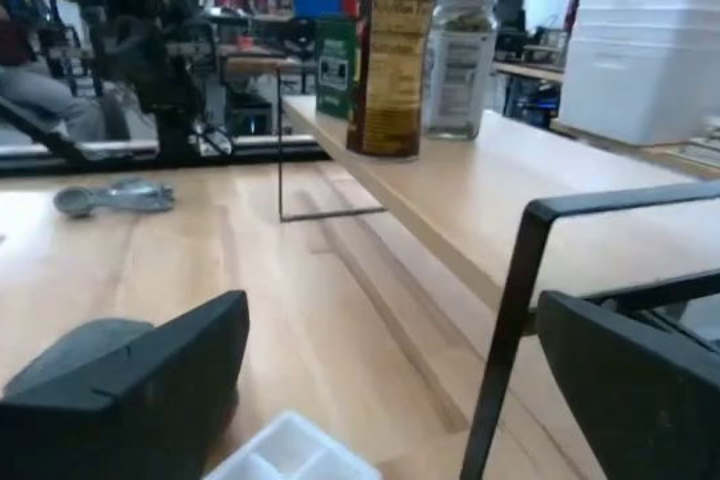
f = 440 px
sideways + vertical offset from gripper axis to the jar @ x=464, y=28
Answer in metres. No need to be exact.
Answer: It's 0.06 m to the right and 0.09 m up.
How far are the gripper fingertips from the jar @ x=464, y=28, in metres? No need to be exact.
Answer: Around 0.25 m, I'd say.
